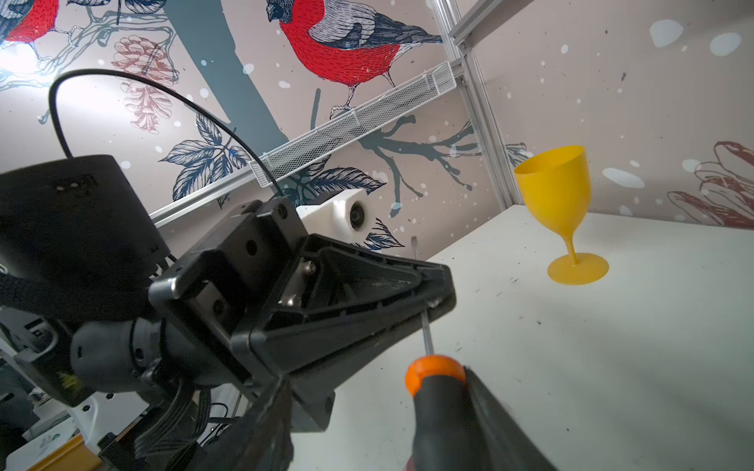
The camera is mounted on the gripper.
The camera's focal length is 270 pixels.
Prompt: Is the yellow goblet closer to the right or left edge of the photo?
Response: right

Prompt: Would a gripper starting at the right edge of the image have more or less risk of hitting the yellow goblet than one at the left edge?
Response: more

